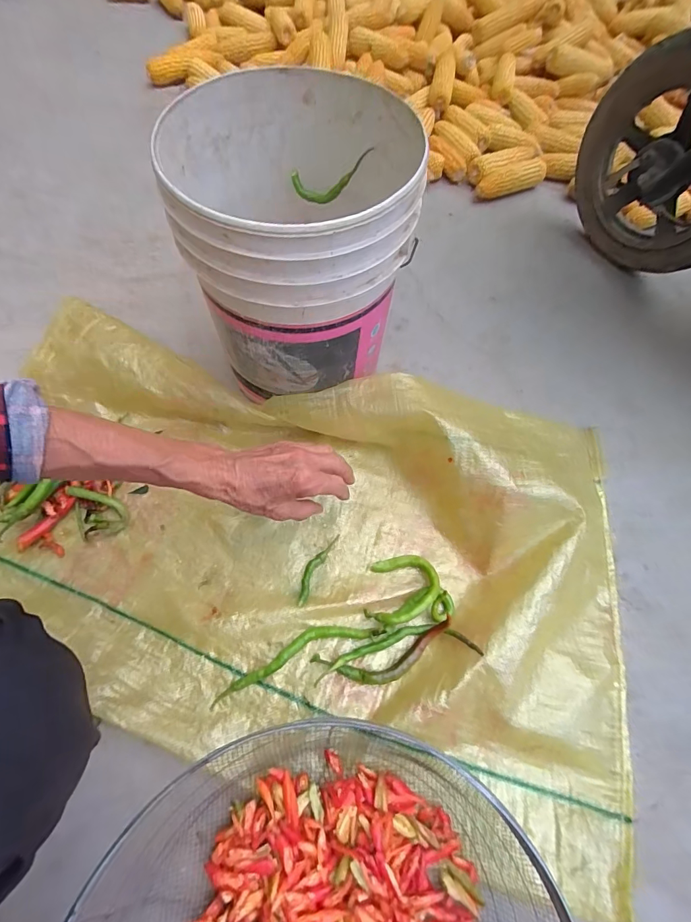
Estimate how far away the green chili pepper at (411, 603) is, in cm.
55.8
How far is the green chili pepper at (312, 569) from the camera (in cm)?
57.5
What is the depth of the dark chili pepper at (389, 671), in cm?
52.4
